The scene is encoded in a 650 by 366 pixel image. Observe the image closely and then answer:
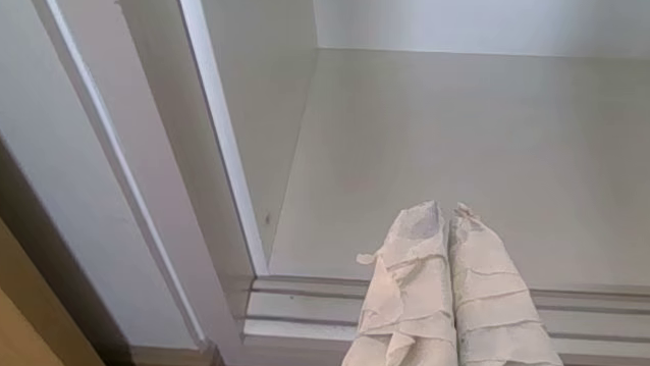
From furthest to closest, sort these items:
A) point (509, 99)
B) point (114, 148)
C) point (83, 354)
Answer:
point (509, 99) > point (83, 354) > point (114, 148)

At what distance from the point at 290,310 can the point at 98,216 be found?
0.32 meters

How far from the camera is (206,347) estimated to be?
0.85 meters

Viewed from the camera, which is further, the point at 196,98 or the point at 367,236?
the point at 367,236

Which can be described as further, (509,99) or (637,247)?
(509,99)

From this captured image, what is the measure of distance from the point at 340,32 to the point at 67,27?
79.5 centimetres

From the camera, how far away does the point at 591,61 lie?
47.12 inches

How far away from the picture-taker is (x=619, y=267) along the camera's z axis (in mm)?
883

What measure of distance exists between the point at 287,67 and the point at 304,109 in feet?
0.53

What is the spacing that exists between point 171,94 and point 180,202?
4.26 inches

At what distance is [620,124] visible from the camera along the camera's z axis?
3.530ft

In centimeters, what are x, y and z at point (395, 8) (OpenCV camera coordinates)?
(12.7, -30.2, 119.4)

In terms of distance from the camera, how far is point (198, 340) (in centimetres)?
84.2

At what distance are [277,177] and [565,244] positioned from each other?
423 millimetres

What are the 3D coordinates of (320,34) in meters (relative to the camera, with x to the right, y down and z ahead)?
(-0.005, -0.269, 1.257)

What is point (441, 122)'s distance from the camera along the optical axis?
1114mm

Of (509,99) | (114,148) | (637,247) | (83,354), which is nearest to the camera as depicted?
(114,148)

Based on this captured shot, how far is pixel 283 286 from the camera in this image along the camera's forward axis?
0.91 m

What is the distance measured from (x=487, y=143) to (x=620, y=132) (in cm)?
22.2

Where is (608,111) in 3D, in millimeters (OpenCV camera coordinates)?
(479, -120, 1101)

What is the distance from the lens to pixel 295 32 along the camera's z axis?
1050 millimetres

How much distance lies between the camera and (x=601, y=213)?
0.95 metres

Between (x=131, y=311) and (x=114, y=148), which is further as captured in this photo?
(x=131, y=311)
